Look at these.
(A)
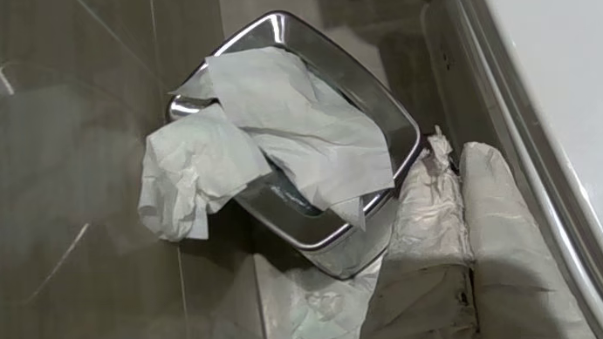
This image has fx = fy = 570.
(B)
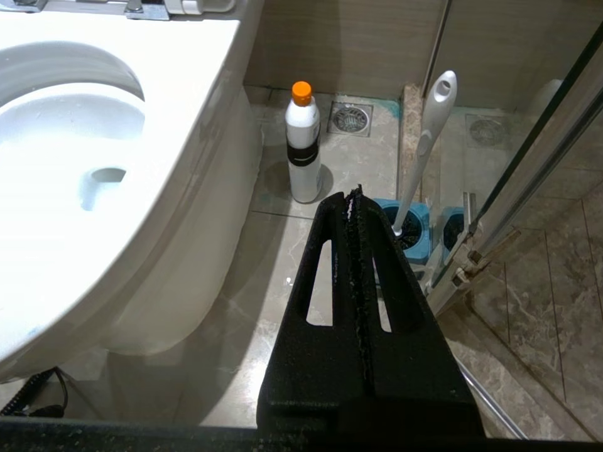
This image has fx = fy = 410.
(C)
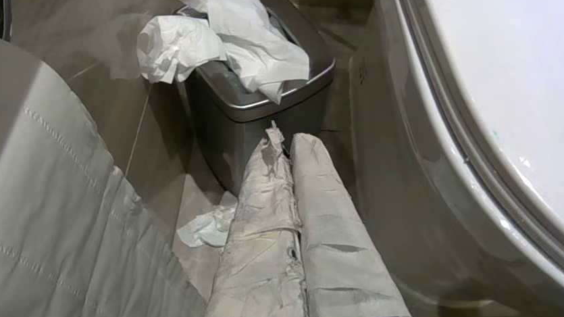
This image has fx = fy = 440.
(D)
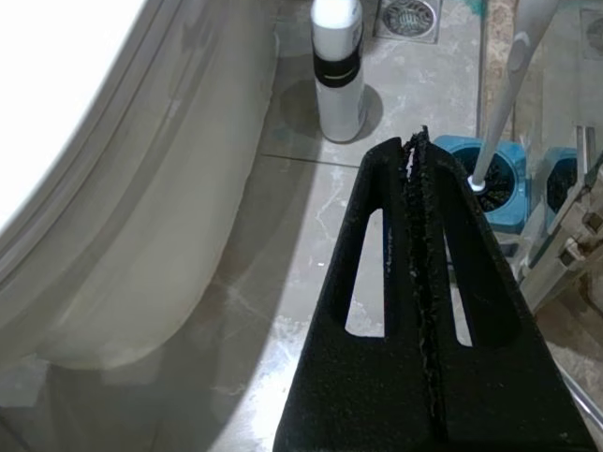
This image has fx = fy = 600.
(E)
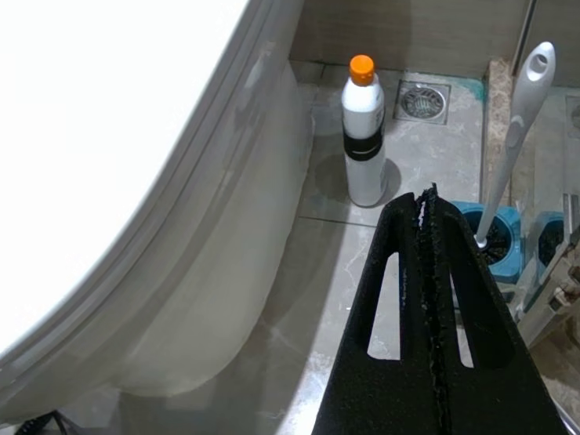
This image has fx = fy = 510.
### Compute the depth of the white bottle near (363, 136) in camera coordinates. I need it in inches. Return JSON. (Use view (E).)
{"answer_in": 26.6}

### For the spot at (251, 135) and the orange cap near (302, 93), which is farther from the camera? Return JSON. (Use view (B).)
{"answer": "spot at (251, 135)"}

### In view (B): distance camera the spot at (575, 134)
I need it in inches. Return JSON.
{"answer_in": 10.0}

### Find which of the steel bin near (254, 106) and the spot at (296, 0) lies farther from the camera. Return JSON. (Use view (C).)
{"answer": "spot at (296, 0)"}

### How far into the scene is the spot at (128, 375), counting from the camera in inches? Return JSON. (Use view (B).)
{"answer_in": 27.3}

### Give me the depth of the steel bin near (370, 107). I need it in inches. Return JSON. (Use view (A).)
{"answer_in": 22.2}

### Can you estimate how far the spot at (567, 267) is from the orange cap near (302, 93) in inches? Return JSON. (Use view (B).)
{"answer_in": 22.4}

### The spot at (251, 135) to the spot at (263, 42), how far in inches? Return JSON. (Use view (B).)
{"answer_in": 9.1}

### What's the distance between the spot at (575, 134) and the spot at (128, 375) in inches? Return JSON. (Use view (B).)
{"answer_in": 28.3}

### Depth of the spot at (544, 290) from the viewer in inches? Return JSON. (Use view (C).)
{"answer_in": 14.2}

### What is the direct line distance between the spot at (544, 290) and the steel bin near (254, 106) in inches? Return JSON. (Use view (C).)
{"answer_in": 14.0}

